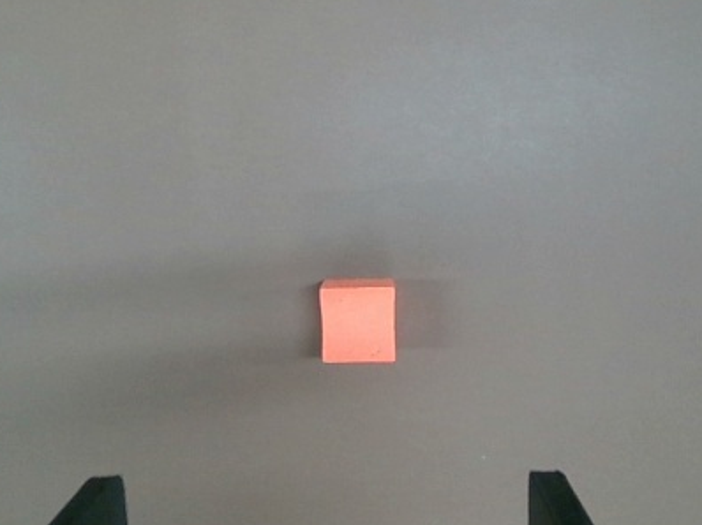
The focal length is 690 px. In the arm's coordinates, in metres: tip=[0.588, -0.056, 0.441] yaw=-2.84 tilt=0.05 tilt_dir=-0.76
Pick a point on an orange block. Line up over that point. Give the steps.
Orange block: pixel (358, 305)
Where the gripper would land: (369, 267)
Offset right in the image ≈ -0.007 m
Offset up in the image ≈ -0.023 m
Image right, in the arm's axes = (cos(yaw), sin(yaw)) = (cos(-2.84), sin(-2.84)) = (-0.955, -0.297)
Image up, in the arm's axes = (-sin(yaw), cos(yaw)) = (0.297, -0.955)
Move = offset right * image right + offset up * image up = -0.007 * (-0.955, -0.297) + (-0.023) * (0.297, -0.955) = (0.000, 0.024) m
New position = tip + move = (0.588, -0.056) + (0.000, 0.024) = (0.588, -0.032) m
Distance to move = sqrt(0.000^2 + 0.024^2) = 0.024 m
Lined up to begin with (within 0.02 m)? 0.024 >= 0.02, so no
